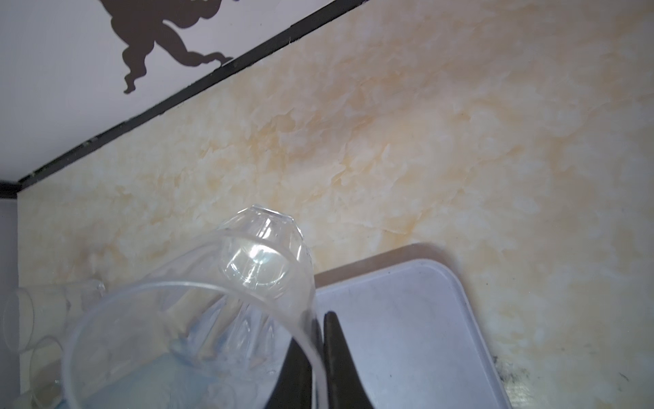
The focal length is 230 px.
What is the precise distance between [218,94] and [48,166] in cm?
48.8

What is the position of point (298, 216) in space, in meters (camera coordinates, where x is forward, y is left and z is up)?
(0.294, 0.024, -0.027)

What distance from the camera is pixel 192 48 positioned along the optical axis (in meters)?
0.35

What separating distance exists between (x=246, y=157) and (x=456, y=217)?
27.0 cm

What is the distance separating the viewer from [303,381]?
0.202 ft

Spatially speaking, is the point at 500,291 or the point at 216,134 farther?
the point at 216,134

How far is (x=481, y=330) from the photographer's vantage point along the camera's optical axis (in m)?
0.22

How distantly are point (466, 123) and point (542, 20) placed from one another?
0.11 m

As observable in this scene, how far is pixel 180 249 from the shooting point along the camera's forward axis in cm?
35.3

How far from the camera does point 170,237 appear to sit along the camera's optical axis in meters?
0.36

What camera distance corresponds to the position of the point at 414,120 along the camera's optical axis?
0.846ft

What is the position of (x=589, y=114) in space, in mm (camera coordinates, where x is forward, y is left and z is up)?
(209, -249, 68)

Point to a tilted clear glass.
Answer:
(248, 283)

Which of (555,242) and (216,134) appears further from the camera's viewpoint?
(216,134)

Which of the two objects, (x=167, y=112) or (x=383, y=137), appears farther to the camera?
(x=167, y=112)

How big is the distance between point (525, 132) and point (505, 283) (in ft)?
0.45

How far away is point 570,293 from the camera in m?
0.20

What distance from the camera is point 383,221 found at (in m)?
0.26
